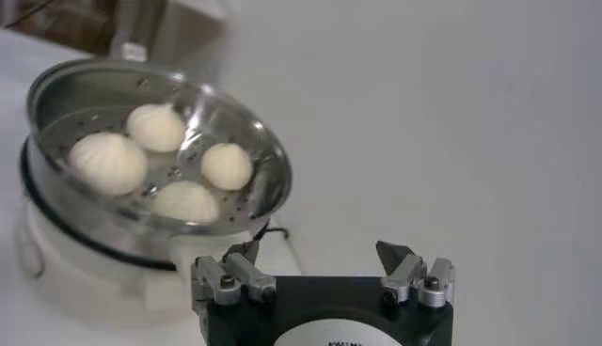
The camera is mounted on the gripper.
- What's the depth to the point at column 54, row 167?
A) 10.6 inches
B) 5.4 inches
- A
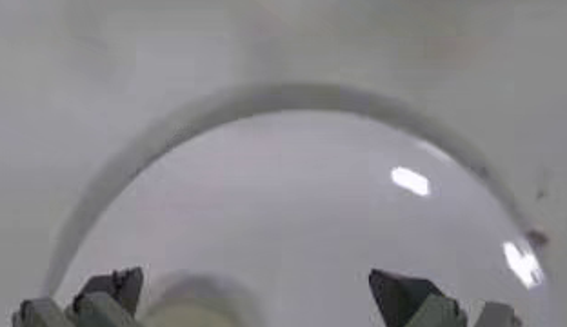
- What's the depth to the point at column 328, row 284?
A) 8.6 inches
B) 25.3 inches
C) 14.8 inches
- C
